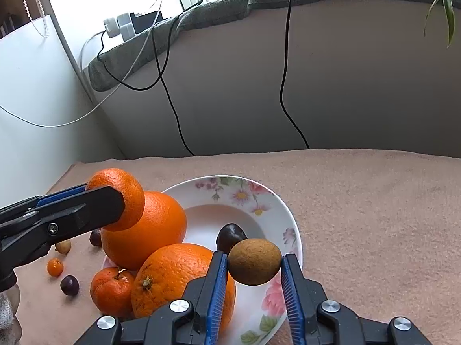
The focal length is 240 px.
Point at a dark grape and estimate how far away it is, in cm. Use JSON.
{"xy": [69, 285], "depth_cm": 20.5}
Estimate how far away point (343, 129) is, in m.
0.38
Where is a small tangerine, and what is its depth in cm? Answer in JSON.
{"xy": [112, 291], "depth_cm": 14.4}
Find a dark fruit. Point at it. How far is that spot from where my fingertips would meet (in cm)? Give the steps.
Where the fingertips would meet: pixel (253, 265), depth ≈ 12.9 cm
Dark fruit: pixel (230, 235), depth ≈ 18.7 cm
Forward = object depth - fingertip depth = 18.7 - 12.9 = 5.8 cm
Right of the fingertips ≈ -1.7 cm
Down from the fingertips ≈ -0.8 cm
Straight-line distance = √(forward² + right² + down²) = √(5.8² + (-1.7)² + (-0.8)²) = 6.1 cm
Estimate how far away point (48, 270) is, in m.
0.23
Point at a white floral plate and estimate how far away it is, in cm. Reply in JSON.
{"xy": [281, 210], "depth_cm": 18.4}
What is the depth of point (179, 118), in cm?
45.7
